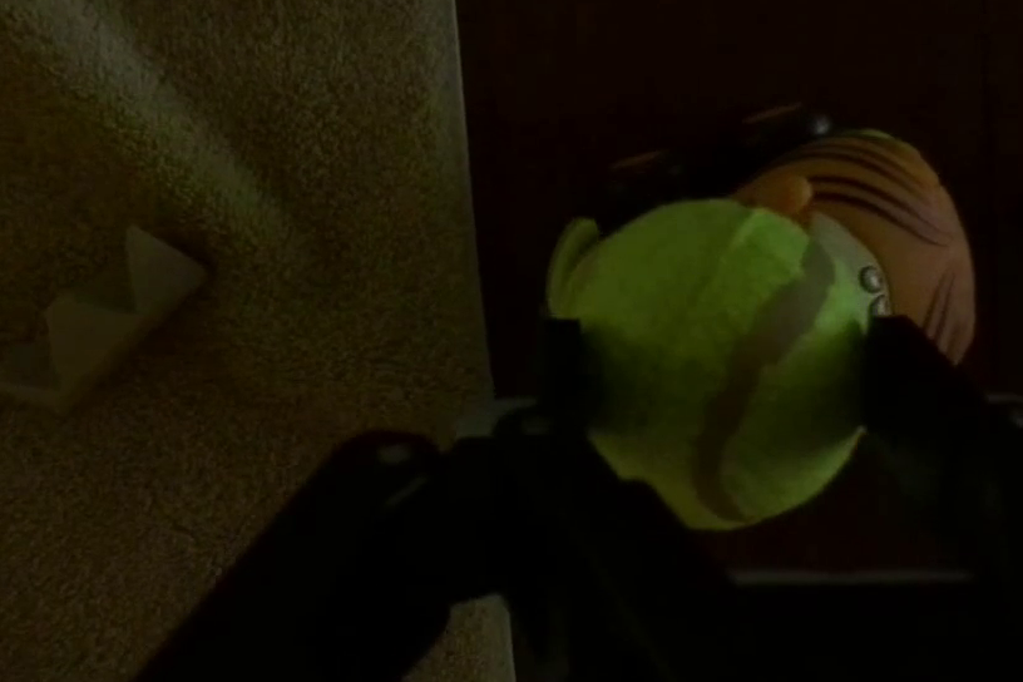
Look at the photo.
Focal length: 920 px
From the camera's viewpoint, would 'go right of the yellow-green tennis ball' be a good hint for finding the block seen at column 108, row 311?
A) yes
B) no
B
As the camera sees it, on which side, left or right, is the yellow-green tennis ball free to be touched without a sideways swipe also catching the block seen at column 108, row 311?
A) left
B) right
B
